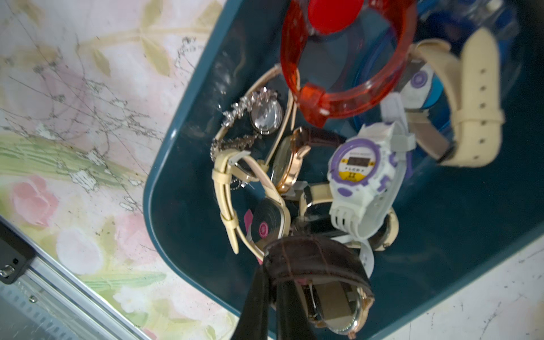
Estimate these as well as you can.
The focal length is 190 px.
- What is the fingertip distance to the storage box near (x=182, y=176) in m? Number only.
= 0.080
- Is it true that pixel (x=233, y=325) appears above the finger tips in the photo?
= no
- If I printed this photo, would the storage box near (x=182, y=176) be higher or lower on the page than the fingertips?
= higher
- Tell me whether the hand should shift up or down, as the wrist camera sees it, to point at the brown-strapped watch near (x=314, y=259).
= up
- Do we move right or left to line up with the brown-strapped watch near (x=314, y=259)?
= right
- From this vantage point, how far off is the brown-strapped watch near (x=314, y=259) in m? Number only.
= 0.087
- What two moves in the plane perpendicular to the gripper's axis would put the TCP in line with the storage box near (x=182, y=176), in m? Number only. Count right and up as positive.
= (-0.059, 0.025)
